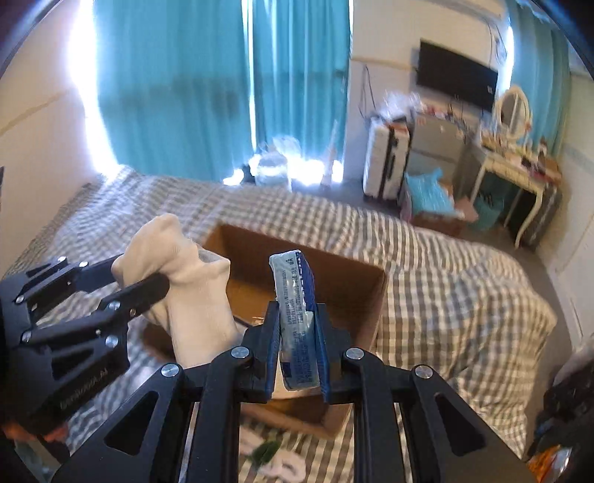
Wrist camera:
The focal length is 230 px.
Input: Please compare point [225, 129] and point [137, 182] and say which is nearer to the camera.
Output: Point [137, 182] is the nearer one.
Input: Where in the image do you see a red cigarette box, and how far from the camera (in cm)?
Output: The camera can't see the red cigarette box from here.
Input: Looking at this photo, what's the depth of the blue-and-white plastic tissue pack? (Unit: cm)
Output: Roughly 12.6cm from the viewpoint.
